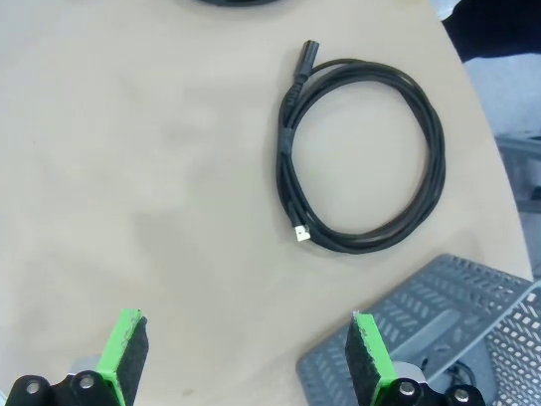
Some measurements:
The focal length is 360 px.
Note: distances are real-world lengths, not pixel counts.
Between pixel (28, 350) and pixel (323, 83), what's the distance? 37cm
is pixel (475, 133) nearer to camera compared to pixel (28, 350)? no
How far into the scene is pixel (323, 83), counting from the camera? 28cm
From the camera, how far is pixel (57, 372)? 28cm
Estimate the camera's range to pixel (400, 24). 29cm
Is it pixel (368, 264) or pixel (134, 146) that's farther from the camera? pixel (368, 264)
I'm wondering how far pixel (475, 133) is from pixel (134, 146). 32cm
